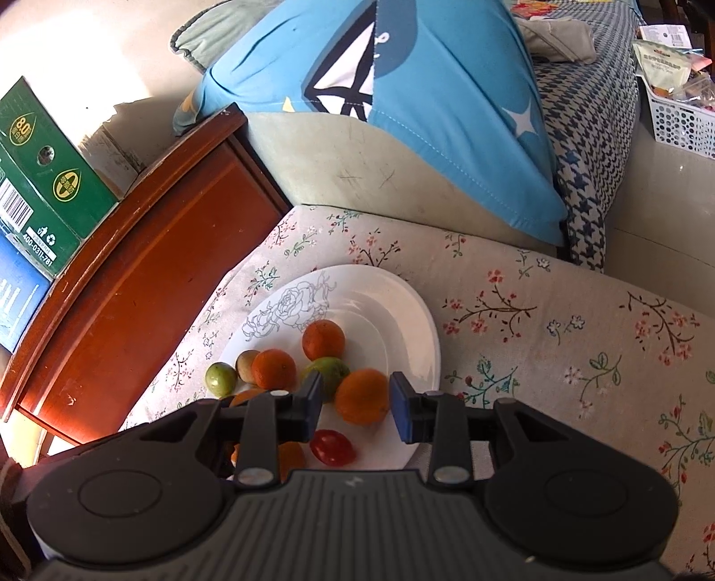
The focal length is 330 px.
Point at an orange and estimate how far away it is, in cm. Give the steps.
Location: (363, 394)
Edges: (361, 369), (361, 425)
Size in pixels = 425 - 369 = 56 px
Real size ~ 3.2 cm
Distance = focal length * real size / size in pixels = 330 * 3.2 / 56 = 18.9 cm
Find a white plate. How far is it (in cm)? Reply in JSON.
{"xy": [385, 321], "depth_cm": 22.7}
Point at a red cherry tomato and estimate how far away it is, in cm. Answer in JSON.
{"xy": [331, 446], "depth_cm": 17.6}
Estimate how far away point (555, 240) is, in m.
0.217
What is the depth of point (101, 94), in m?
0.450
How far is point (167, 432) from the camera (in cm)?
7.1
